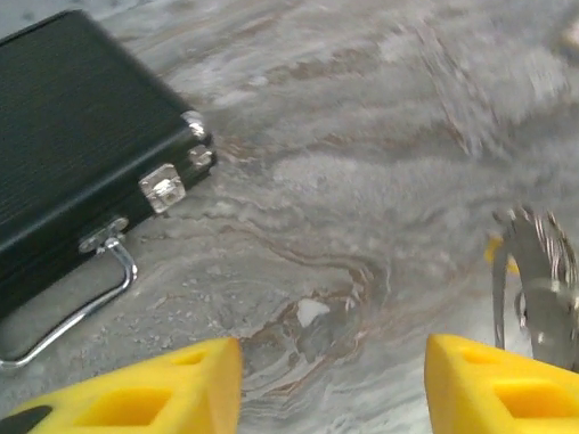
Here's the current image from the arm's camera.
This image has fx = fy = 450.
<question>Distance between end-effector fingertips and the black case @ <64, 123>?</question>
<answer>305 millimeters</answer>
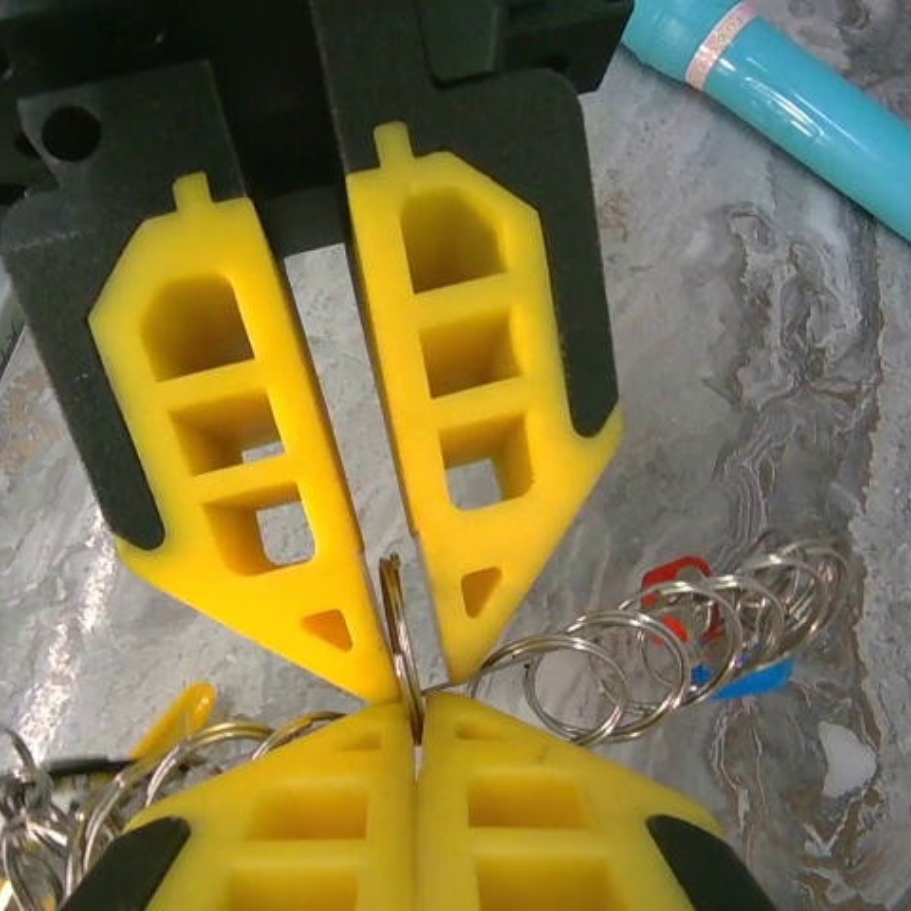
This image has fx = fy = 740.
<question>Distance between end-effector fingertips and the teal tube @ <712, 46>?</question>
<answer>337 millimeters</answer>
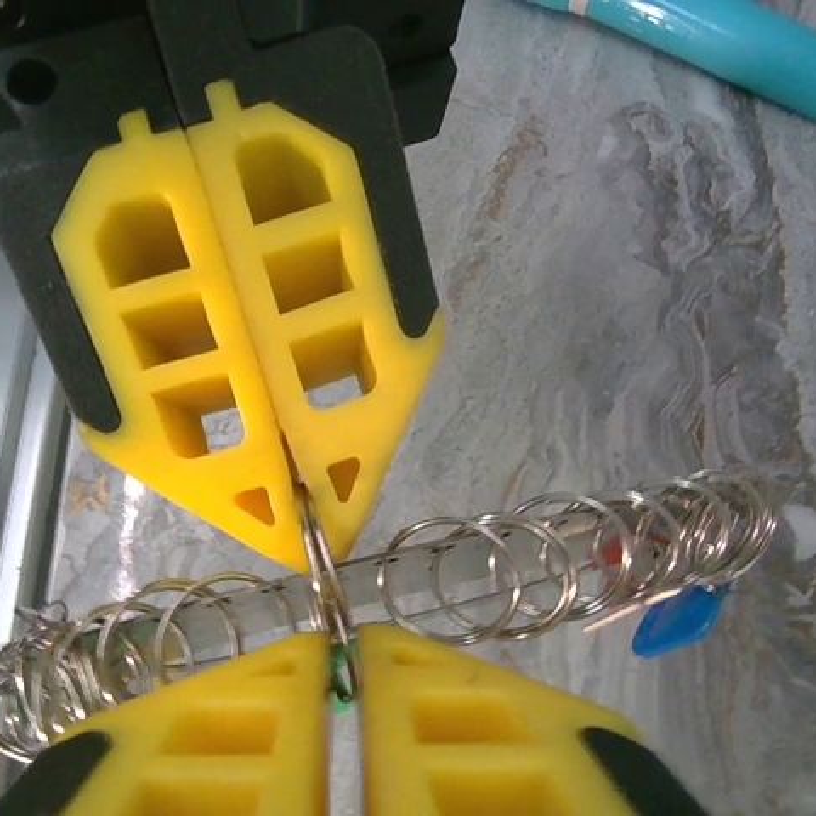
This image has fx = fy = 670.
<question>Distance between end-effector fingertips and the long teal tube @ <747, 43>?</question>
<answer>371 millimeters</answer>
